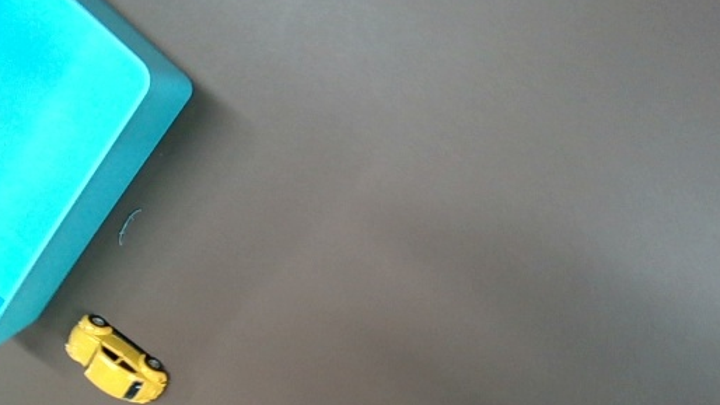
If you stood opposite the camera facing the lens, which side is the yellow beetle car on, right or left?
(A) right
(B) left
(A)
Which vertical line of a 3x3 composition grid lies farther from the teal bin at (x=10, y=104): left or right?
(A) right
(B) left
(A)
